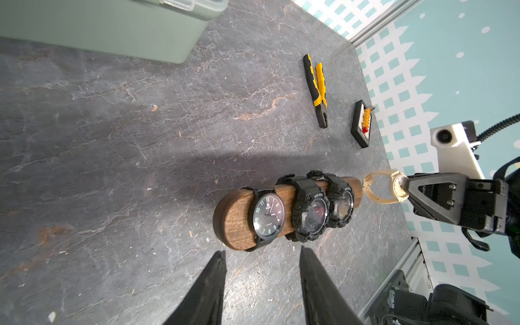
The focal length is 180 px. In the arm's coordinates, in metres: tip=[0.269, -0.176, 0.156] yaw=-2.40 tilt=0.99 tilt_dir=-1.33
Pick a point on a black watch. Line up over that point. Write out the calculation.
Black watch: pixel (311, 202)
Where the gripper would land: (187, 244)
Error right in the image ≈ 0.090 m
Error up in the image ≈ 0.039 m
Image right, in the arm's axes = (cos(yaw), sin(yaw)) = (cos(-2.40), sin(-2.40)) = (-0.737, -0.675)
Image up, in the arm's axes = (-sin(yaw), cos(yaw)) = (0.675, -0.737)
Move = error right * image right + error up * image up = 0.090 * (-0.737, -0.675) + 0.039 * (0.675, -0.737) = (-0.040, -0.089) m
Target = tip + move = (0.269, -0.176) + (-0.040, -0.089) = (0.229, -0.265) m
Length of the move = sqrt((-0.040)^2 + (-0.089)^2) = 0.098 m
Lined up before moving (within 0.02 m)? 0.098 >= 0.02, so no
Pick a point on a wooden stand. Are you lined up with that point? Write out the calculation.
Wooden stand: pixel (231, 229)
Where the gripper would land: (187, 244)
Error right in the image ≈ 0.012 m
Error up in the image ≈ 0.015 m
Image right, in the arm's axes = (cos(yaw), sin(yaw)) = (cos(-2.40), sin(-2.40)) = (-0.737, -0.675)
Image up, in the arm's axes = (-sin(yaw), cos(yaw)) = (0.675, -0.737)
Move = error right * image right + error up * image up = 0.012 * (-0.737, -0.675) + 0.015 * (0.675, -0.737) = (0.001, -0.019) m
Target = tip + move = (0.269, -0.176) + (0.001, -0.019) = (0.270, -0.195) m
Length of the move = sqrt(0.001^2 + (-0.019)^2) = 0.019 m
Lined up (within 0.02 m)? 0.019 < 0.02, so yes
